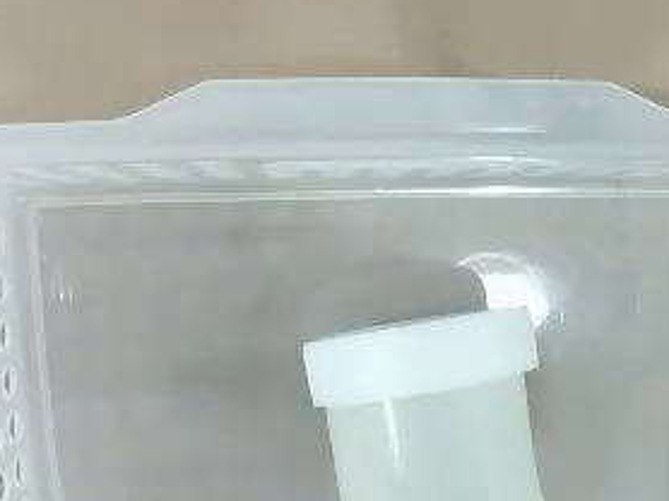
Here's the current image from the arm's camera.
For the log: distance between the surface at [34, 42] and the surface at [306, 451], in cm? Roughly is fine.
It comes to 13 centimeters.
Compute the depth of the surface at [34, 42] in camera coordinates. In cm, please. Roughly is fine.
The surface at [34, 42] sits about 21 centimeters away.
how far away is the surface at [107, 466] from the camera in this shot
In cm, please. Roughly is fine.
22 centimeters, roughly.
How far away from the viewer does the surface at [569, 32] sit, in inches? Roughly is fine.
Somewhere near 9 inches.
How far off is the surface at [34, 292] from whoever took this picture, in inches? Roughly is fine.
Depth: 9 inches.
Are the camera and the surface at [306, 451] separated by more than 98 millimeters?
yep
